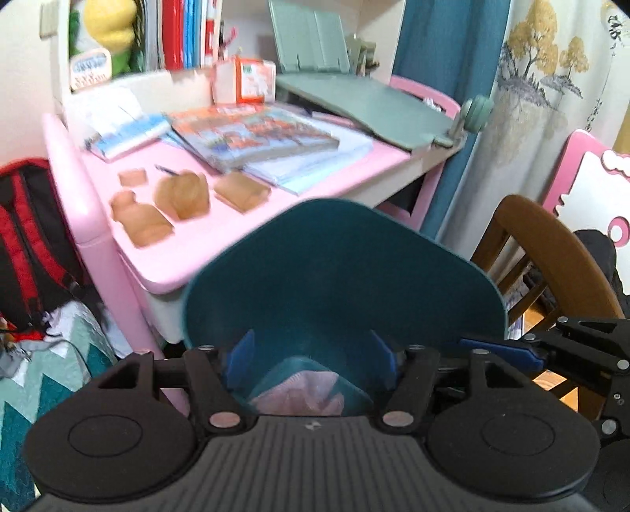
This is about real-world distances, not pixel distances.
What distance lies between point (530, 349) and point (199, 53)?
0.606 metres

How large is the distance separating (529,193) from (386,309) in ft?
3.277

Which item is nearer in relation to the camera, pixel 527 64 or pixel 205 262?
pixel 205 262

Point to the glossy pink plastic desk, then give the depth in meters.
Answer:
(118, 236), 0.211 meters

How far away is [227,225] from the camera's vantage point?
0.806ft

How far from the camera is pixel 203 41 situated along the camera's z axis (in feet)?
1.300

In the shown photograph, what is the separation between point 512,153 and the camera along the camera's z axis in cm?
84.5

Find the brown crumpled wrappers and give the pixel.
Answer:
[181, 197]

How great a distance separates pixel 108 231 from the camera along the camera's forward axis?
206 millimetres

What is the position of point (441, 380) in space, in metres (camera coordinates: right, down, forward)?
(0.041, 0.038, 0.082)

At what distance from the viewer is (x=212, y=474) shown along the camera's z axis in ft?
0.134

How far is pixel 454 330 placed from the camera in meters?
0.287

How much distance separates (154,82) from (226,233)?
0.385 meters

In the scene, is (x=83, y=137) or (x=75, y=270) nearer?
(x=83, y=137)

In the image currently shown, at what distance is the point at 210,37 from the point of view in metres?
0.398

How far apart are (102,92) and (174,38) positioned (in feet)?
0.509

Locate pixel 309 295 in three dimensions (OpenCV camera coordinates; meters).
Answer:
(-0.003, 0.041, 0.363)

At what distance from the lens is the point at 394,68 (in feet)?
3.190

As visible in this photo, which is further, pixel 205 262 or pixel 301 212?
pixel 301 212
